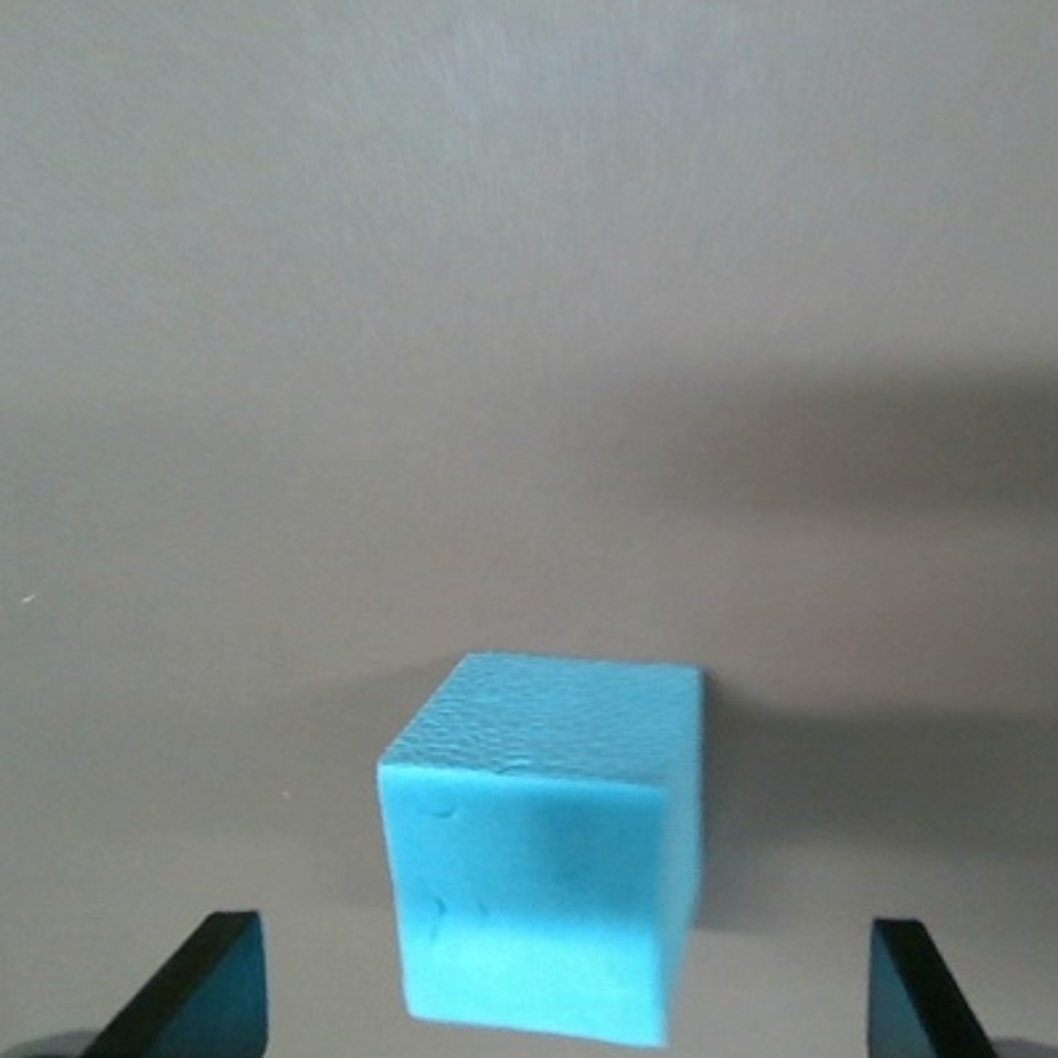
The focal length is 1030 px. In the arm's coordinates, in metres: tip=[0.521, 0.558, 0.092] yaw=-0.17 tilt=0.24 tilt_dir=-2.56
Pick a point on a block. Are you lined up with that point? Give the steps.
Block: pixel (540, 790)
Where the gripper would land: (625, 810)
Gap right in the image ≈ -0.018 m
Gap up in the image ≈ 0.002 m
Image right, in the arm's axes = (cos(yaw), sin(yaw)) = (cos(-0.17), sin(-0.17)) = (0.986, -0.169)
Image up, in the arm's axes = (-sin(yaw), cos(yaw)) = (0.169, 0.986)
Move = gap right × image right + gap up × image up = -0.018 × (0.986, -0.169) + 0.002 × (0.169, 0.986) = (-0.017, 0.005) m
Goal = tip + move = (0.521, 0.558) + (-0.017, 0.005) = (0.504, 0.563) m
Distance to move = √((-0.017)² + 0.005²) = 0.018 m
Lined up (within 0.02 m)? 0.018 < 0.02, so yes
